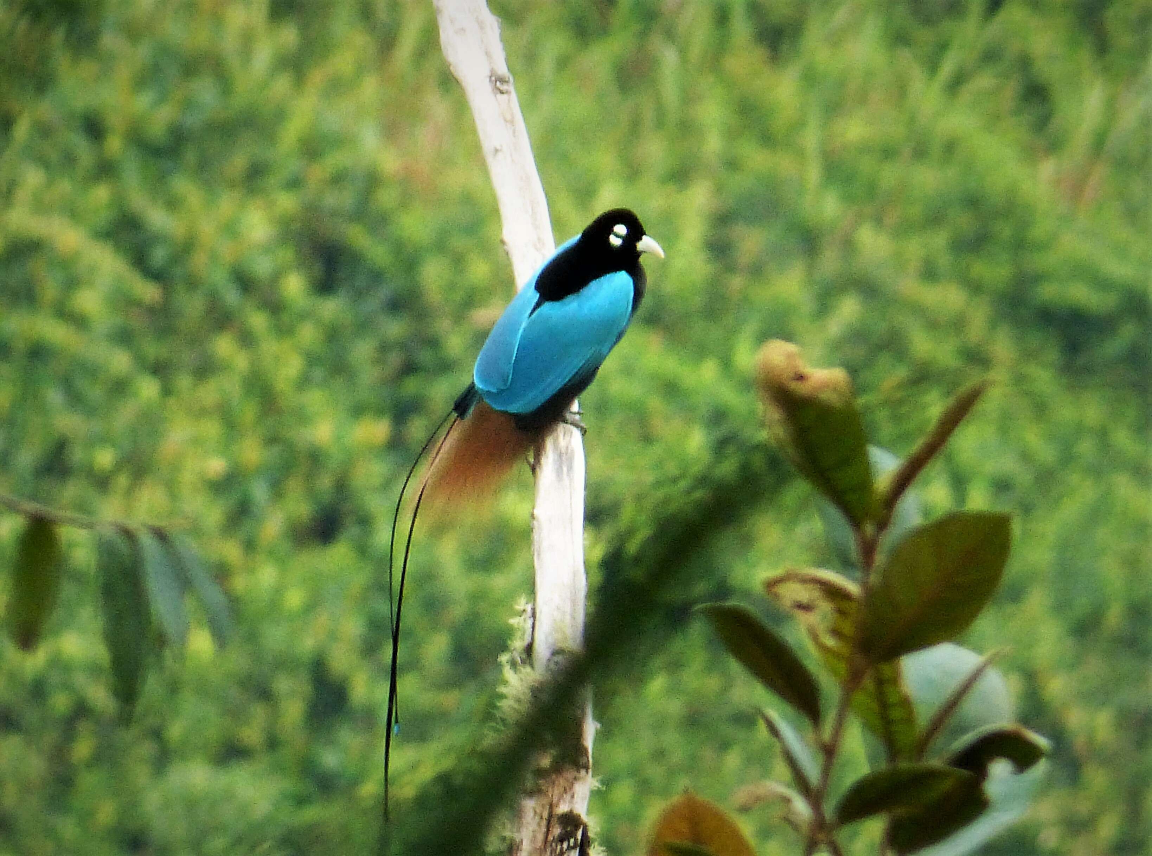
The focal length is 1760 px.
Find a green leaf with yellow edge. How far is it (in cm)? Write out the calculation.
Pixel: (835, 644)
Endpoints: (794, 570), (914, 750)
Span in pixels = sqrt((914 - 794)**2 + (750 - 570)**2) = 216 px
Physical span ~ 10.7 cm
Distance = focal length * physical span / span in pixels = 1760 * 10.7 / 216 = 87.2 cm
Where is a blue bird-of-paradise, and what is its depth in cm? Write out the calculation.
Pixel: (526, 378)
Endpoints: (384, 789), (628, 212)
Span in pixels = sqrt((628 - 384)**2 + (789 - 212)**2) = 626 px
Physical span ~ 57.3 cm
Distance = focal length * physical span / span in pixels = 1760 * 57.3 / 626 = 161.1 cm
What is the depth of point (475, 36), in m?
1.642
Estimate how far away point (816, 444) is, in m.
0.788
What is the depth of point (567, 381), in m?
1.606
